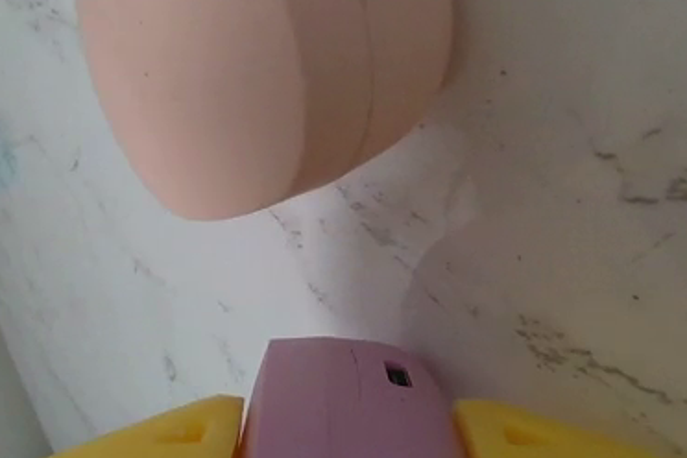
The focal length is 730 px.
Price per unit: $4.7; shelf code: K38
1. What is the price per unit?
$4.7
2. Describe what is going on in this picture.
A purple-pink object with a small dark rectangular opening sits between the yellow jaws of a gripper. A larger, smooth peach-pink object with rounded edges lies ahead of it on a white, marble-patterned surface with grey veins.
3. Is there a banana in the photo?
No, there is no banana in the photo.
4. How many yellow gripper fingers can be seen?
Two yellow gripper fingers can be seen.
5. Is the separation between the pink oval case at (261, 48) and the tool tip below 0.1 metres?
Yes.
